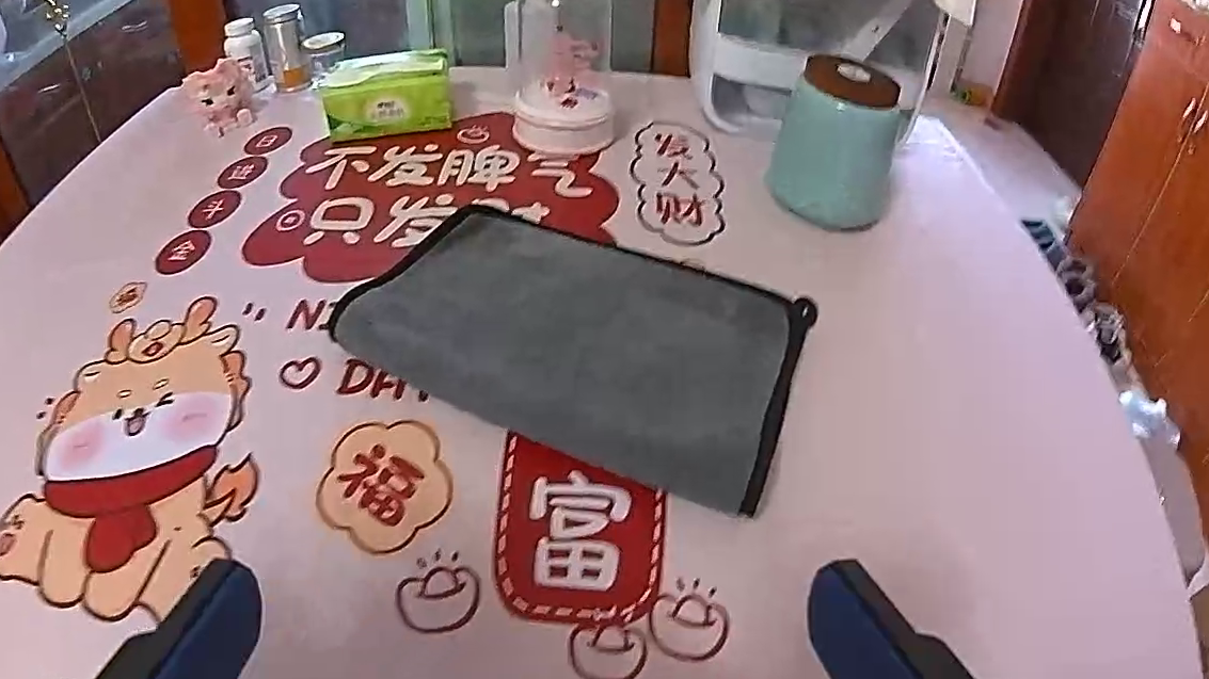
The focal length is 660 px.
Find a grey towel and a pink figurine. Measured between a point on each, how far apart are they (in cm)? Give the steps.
Grey towel: pixel (647, 368), depth ≈ 42.1 cm
Pink figurine: pixel (220, 94), depth ≈ 66.7 cm
Gap in the image plane ≈ 55.8 cm
Depth gap = 66.7 − 42.1 = 24.6 cm
Distance = √(gap in the image plane² + depth gap²) = √(55.8² + 24.6²) = 61.0 cm
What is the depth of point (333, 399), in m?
0.42
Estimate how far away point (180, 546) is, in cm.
34.8
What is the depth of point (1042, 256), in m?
0.53
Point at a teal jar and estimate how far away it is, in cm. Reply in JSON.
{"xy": [830, 171], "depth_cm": 50.5}
